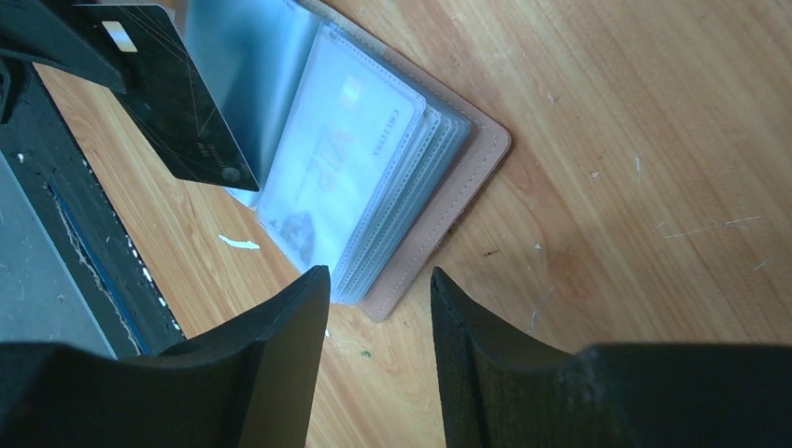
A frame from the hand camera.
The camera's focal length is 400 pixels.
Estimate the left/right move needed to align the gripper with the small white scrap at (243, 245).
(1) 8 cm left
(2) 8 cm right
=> 1
